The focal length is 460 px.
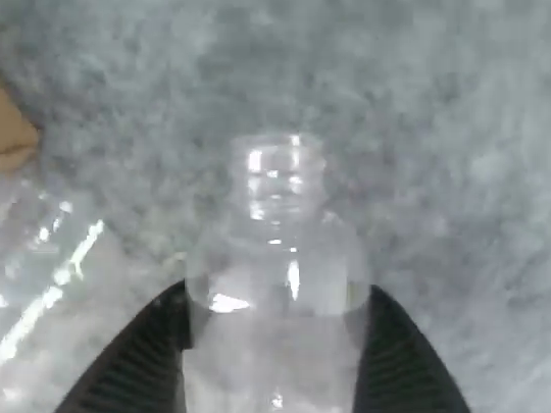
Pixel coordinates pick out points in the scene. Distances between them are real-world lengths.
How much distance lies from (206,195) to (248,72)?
34 mm

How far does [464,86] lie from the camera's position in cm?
11.3

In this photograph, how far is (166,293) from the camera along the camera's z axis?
0.402 feet

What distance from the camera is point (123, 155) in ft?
0.409

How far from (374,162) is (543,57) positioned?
4.6 centimetres

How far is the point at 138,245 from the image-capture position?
132mm

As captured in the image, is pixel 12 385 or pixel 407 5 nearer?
pixel 407 5

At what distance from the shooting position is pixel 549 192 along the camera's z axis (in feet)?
0.391

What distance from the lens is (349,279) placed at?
12.1cm

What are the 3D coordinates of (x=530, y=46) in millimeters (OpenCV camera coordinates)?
(61, -38, 109)

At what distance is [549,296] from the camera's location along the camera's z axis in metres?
0.128

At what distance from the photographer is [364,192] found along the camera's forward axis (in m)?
0.123

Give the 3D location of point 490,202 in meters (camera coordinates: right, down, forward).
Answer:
(0.057, -0.001, 0.121)

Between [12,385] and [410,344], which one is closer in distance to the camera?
[410,344]

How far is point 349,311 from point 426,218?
0.033 m
